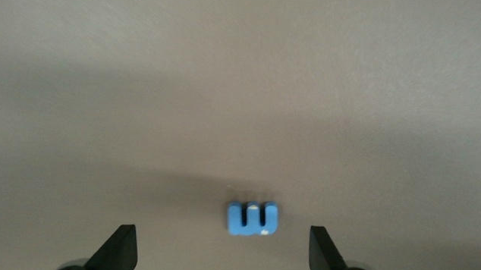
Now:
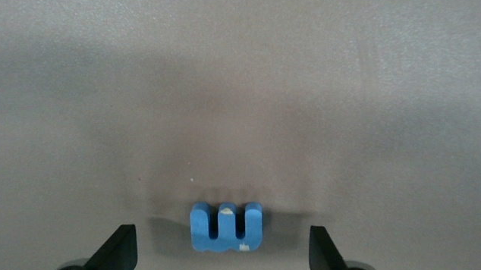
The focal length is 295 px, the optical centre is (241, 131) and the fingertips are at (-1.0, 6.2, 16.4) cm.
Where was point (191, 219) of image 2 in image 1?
[228, 213]
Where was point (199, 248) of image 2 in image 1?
[233, 232]
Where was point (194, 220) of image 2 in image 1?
[230, 213]
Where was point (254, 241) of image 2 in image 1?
[271, 228]
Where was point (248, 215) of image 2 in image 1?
[267, 210]
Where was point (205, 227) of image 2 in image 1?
[238, 218]
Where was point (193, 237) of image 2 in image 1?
[229, 225]
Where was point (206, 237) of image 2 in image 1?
[239, 225]
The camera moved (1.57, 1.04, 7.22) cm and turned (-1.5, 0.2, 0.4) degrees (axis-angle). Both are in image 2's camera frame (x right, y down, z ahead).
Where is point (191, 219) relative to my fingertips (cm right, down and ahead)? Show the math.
Match in image 1: (228, 213)
Lens distortion: small
Without the rotation = (228, 213) rotated by (1.5, -0.2, -0.4) degrees = (228, 205)
Disparity in x = 228 - 191 = 37 px
Pixels from centre = 228 - 241 = -13 px
Depth = (focal length × move right - pixels from centre × move ahead) / disparity = (295 × 1.57 - (-13) × 7.22) / 37 = (463.15 - (-93.86)) / 37 = 557.01 / 37 = 15.1 cm
Right of the camera = (x - centre x) × depth / focal length = (191 - 241) × 15.1 / 295 = -2.6 cm
Down from the camera = (y - centre y) × depth / focal length = (219 - 131) × 15.1 / 295 = 4.5 cm
Offset = (right, down, depth) - fingertips = (-2.6, 4.5, 15.1) - (-1.0, 6.2, 16.4) = (-1.6, -1.7, -1.3) cm
Between the fingers? no
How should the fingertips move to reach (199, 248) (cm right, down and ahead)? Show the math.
Match in image 1: (233, 232)
Lens distortion: small
Without the rotation = (233, 232) rotated by (1.5, -0.2, -0.4) degrees = (233, 224)
Disparity in x = 233 - 199 = 34 px
Pixels from centre = 233 - 241 = -8 px
Depth = (focal length × move right - pixels from centre × move ahead) / disparity = (295 × 1.57 - (-8) × 7.22) / 34 = (463.15 - (-57.76)) / 34 = 520.91 / 34 = 15.3 cm
Right of the camera = (x - centre x) × depth / focal length = (199 - 241) × 15.3 / 295 = -2.2 cm
Down from the camera = (y - centre y) × depth / focal length = (248 - 131) × 15.3 / 295 = 6.1 cm
Offset = (right, down, depth) - fingertips = (-2.2, 6.1, 15.3) - (-1.0, 6.2, 16.4) = (-1.2, -0.1, -1.1) cm
Between the fingers? yes
